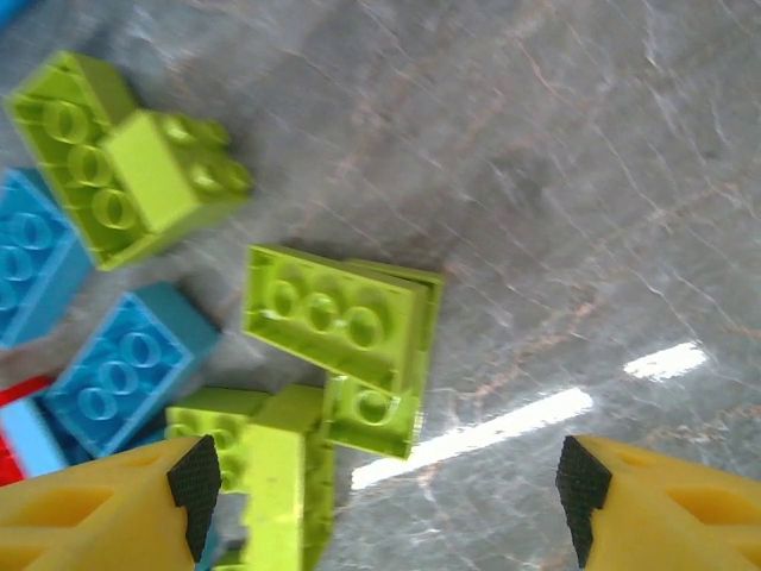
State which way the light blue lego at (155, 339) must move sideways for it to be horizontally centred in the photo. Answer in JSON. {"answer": "right"}
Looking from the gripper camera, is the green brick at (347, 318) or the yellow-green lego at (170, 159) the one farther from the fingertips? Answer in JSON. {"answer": "yellow-green lego"}
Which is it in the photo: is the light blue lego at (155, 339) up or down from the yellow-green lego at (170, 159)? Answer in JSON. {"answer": "down"}
